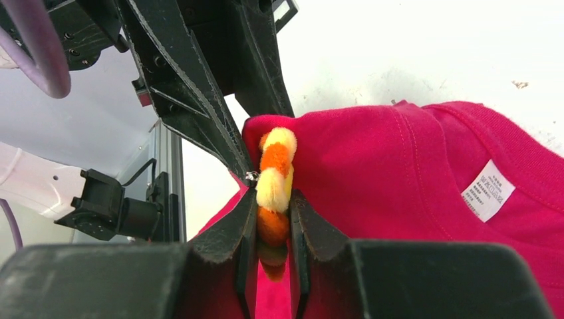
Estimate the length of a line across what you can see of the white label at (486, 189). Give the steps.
Real size: about 2.2 cm
Opposite edges: (475, 179), (502, 205)
Size in pixels = sqrt((502 - 475)^2 + (205 - 179)^2) = 37 px
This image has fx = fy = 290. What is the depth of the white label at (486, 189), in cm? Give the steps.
Distance = focal length * real size / size in pixels = 290 * 2.2 / 37 = 17.2 cm
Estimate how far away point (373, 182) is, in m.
0.162
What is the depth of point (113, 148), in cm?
74.1
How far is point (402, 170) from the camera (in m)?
0.163
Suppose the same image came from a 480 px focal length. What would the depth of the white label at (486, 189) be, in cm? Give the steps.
Distance = focal length * real size / size in pixels = 480 * 2.2 / 37 = 28.5 cm
